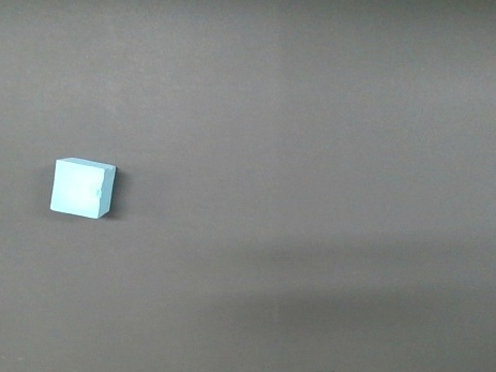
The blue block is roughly 7.0 cm across.
